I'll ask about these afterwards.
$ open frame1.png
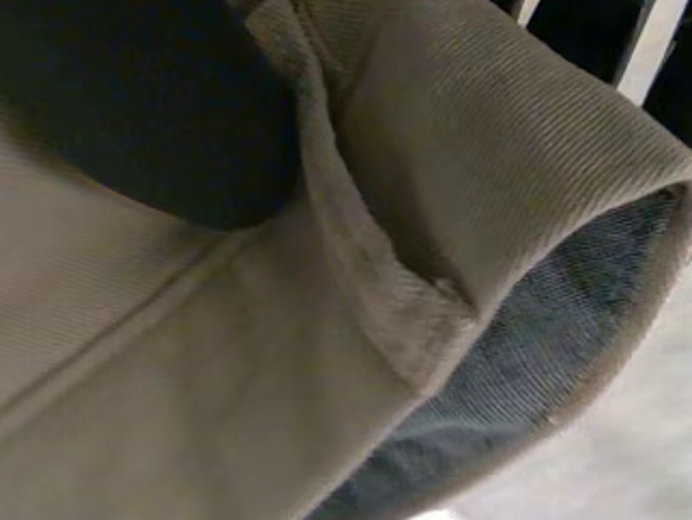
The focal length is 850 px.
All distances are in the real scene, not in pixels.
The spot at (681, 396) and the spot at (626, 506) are 10.7cm apart.
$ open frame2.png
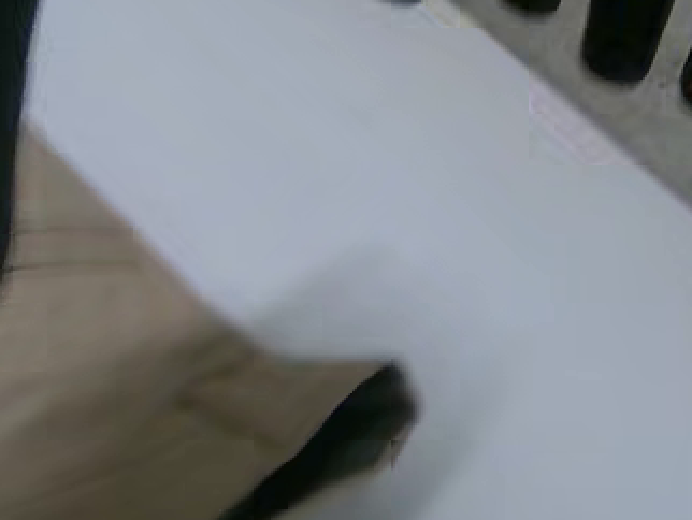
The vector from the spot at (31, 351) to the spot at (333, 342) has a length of 14.8cm.
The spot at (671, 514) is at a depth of 46.8cm.
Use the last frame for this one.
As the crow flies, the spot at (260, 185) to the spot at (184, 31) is 12.0cm.
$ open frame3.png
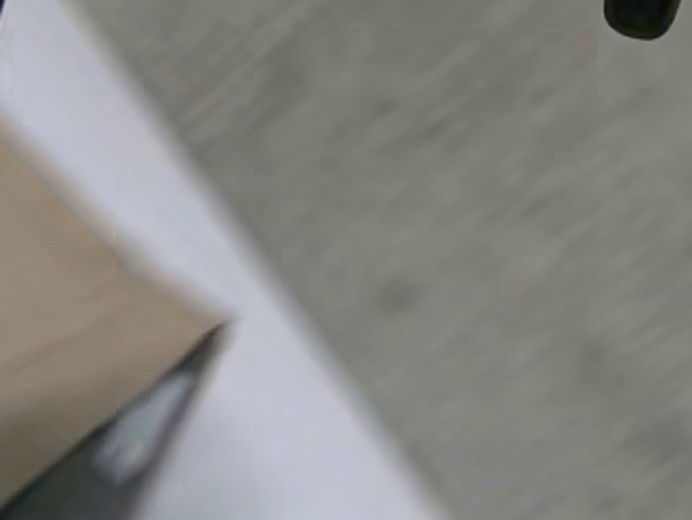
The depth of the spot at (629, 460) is 56.1cm.
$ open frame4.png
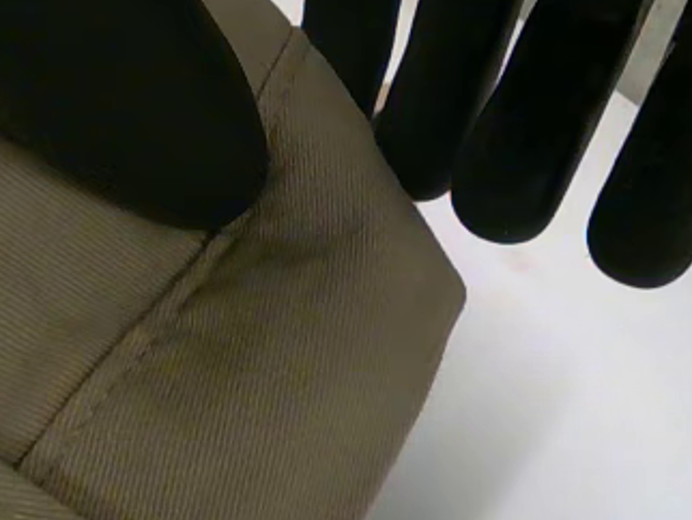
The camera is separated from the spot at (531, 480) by 36.3cm.
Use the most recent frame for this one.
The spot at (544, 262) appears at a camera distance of 45.7cm.
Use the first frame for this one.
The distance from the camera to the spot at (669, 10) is 68.1cm.
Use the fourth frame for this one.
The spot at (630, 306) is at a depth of 46.1cm.
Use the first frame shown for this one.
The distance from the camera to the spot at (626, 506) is 71.1cm.
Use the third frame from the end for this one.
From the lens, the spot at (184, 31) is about 52.3cm away.
